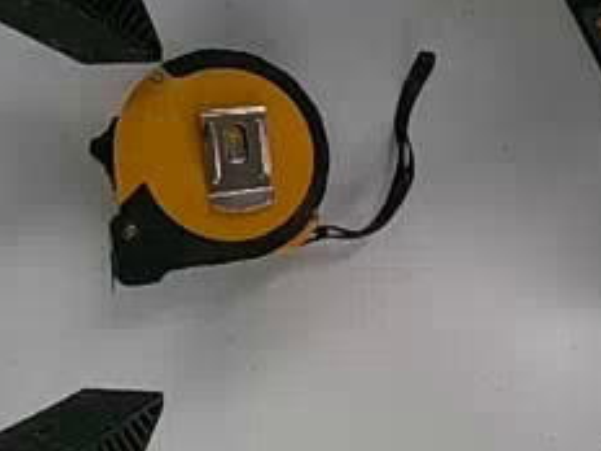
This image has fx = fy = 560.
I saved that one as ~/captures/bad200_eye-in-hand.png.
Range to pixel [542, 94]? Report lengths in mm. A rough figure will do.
278mm.
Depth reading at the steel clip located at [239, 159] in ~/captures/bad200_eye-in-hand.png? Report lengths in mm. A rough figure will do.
194mm.
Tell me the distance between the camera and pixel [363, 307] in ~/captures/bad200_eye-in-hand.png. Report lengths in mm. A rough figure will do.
252mm.
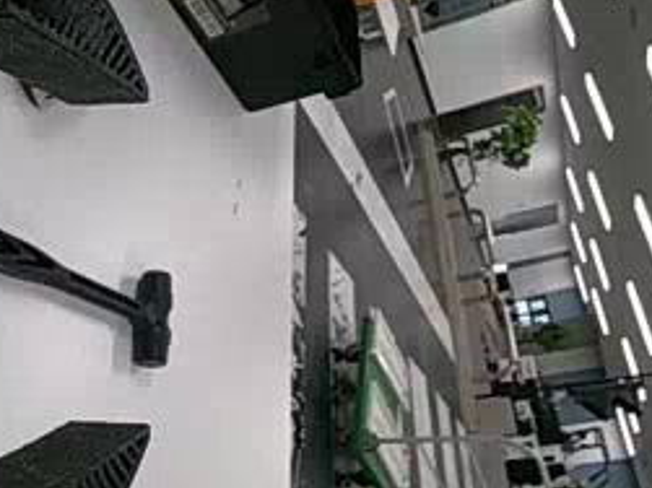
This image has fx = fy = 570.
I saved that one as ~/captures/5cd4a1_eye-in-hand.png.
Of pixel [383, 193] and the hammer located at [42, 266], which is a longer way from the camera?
Pixel [383, 193].
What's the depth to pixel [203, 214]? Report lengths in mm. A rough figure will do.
552mm.
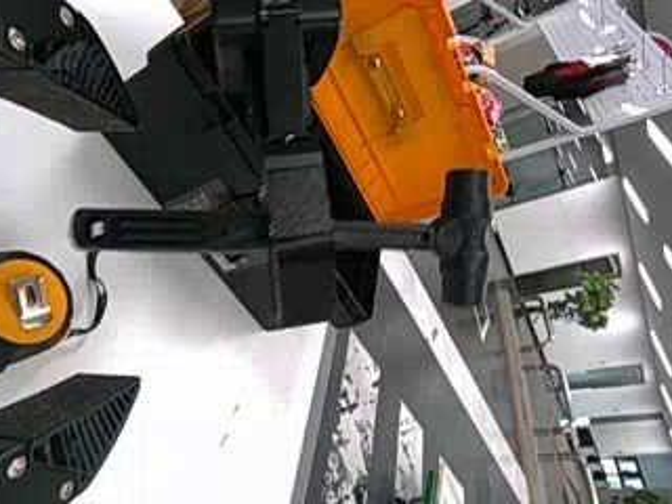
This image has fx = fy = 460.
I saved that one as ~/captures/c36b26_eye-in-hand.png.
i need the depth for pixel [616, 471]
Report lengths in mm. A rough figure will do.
10419mm.
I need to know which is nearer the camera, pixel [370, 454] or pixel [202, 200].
Pixel [202, 200].
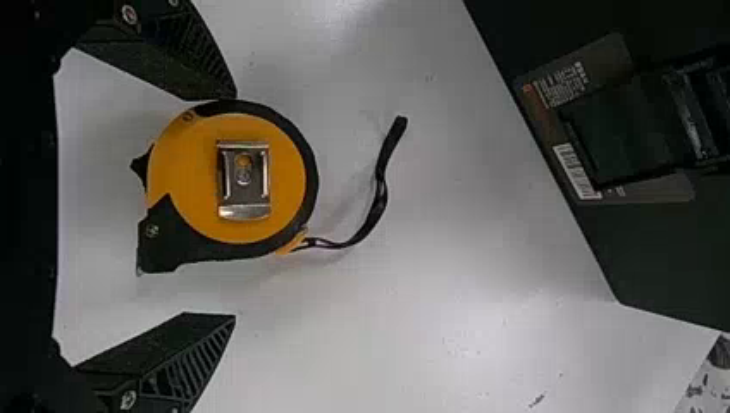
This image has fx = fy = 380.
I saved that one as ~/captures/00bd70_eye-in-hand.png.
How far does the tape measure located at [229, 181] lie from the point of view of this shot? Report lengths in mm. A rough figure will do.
160mm.
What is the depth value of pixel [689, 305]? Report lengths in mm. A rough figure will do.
259mm.
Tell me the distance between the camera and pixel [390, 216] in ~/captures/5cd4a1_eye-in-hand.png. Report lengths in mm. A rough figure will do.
5301mm.
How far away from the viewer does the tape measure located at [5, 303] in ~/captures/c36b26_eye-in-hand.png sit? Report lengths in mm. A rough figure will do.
277mm.
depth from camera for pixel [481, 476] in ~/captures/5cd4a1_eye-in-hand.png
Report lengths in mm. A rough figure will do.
6555mm.
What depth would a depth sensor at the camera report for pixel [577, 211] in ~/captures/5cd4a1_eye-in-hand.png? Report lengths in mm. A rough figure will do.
10957mm.
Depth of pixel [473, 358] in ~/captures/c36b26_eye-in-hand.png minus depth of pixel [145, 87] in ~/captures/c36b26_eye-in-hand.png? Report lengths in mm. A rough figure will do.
4947mm.
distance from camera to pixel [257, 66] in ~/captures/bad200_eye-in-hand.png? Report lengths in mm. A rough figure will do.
197mm.
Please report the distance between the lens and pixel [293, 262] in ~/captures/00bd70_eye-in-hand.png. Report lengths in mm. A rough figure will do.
212mm.
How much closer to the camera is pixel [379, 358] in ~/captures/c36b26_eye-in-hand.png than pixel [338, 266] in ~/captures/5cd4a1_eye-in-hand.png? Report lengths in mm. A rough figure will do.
536mm.
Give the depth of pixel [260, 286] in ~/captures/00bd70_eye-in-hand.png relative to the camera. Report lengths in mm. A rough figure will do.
205mm.
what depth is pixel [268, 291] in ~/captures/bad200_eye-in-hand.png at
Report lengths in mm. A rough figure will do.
239mm.
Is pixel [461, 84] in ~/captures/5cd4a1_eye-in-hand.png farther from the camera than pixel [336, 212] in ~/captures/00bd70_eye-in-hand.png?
Yes.
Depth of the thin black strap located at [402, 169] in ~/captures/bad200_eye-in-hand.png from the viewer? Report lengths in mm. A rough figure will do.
239mm.
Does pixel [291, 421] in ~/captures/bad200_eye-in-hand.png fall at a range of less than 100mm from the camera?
No.
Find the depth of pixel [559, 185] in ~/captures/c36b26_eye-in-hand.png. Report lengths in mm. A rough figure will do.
9382mm.
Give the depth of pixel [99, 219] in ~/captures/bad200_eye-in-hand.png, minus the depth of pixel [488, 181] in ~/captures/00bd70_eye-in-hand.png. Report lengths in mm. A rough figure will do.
-50mm.
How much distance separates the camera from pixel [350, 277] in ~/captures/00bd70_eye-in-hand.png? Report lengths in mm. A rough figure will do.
226mm.
